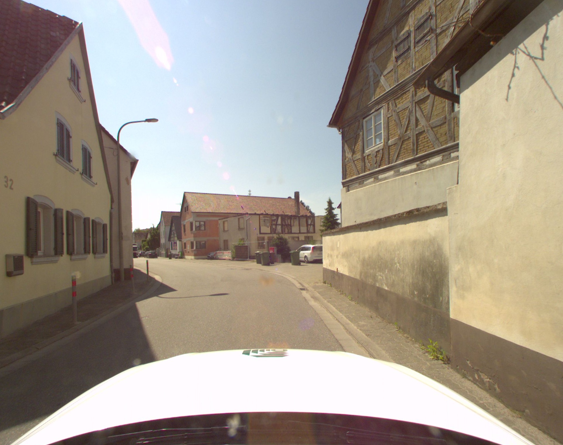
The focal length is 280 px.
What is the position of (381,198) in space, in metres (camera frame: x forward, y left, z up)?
(9.59, -3.28, 0.74)

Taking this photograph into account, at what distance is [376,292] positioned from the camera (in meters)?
5.72

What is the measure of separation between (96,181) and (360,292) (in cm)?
1022

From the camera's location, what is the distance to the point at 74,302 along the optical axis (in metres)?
7.46

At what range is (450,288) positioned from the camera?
323 cm

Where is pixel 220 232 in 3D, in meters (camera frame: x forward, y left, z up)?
(37.75, 8.53, -1.42)

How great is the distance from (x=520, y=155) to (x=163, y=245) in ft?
205

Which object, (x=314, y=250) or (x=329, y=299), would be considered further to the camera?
(x=314, y=250)

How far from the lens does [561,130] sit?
2097mm

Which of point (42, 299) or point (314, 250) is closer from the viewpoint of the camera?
point (42, 299)

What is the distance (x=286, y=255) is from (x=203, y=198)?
24.0 meters

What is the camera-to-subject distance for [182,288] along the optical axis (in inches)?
397

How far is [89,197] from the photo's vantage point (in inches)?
367

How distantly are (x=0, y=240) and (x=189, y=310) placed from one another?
379 centimetres

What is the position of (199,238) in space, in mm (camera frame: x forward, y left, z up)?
(40544, 12466, -2381)

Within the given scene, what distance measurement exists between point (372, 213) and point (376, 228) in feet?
14.0

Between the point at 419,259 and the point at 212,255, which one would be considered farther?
the point at 212,255

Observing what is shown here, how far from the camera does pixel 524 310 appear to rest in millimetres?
2307

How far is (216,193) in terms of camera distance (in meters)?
46.7

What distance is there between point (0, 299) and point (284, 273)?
11.8m

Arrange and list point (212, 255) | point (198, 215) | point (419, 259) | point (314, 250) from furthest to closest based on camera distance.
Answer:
point (198, 215), point (212, 255), point (314, 250), point (419, 259)

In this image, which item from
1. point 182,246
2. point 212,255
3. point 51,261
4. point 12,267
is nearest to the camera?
point 12,267

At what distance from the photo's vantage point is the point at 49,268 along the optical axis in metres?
6.25
